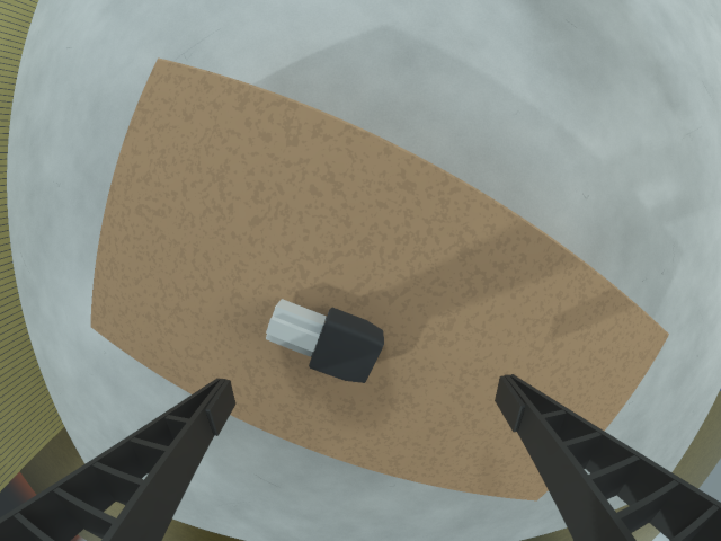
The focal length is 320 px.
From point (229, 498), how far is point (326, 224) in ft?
0.915

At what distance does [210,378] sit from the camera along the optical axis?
0.348ft

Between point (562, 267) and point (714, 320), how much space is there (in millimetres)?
299

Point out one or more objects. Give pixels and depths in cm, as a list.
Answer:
- plug (328, 342): 8.7 cm
- box (366, 247): 9.2 cm

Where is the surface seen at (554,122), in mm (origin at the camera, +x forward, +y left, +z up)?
(138, -108, 82)

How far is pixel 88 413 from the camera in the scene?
0.669 ft

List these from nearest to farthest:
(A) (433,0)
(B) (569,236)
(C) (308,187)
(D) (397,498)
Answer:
(C) (308,187), (A) (433,0), (B) (569,236), (D) (397,498)

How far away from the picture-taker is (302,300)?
97 mm

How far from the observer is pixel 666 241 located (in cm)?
15.2

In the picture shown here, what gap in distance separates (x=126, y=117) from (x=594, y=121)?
0.283 meters

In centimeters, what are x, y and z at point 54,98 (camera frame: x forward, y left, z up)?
(13.3, 23.5, 13.2)

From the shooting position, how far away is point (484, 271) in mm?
93

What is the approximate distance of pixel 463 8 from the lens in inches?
4.88

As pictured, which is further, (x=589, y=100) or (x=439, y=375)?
(x=589, y=100)

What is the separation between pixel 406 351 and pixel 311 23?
16.4cm

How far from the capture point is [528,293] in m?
0.095

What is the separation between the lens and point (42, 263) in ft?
0.547

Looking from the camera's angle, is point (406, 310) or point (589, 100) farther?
point (589, 100)
